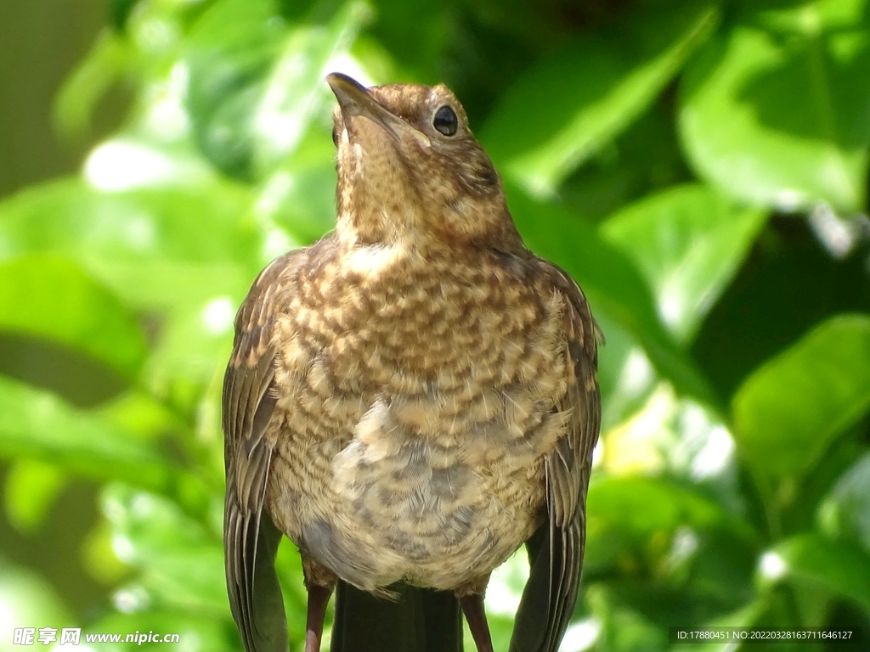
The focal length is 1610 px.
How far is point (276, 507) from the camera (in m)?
0.367
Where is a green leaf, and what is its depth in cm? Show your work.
Location: (605, 283)
Endpoints: (509, 186), (716, 403)
Apparent size = √((716 − 509)² + (403 − 186)²) = 300 px
Physical size ≈ 9.0 cm
Depth = focal length × physical size / apparent size = 1610 × 9.0 / 300 = 48.3 cm
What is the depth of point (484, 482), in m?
0.353
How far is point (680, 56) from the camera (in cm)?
56.5
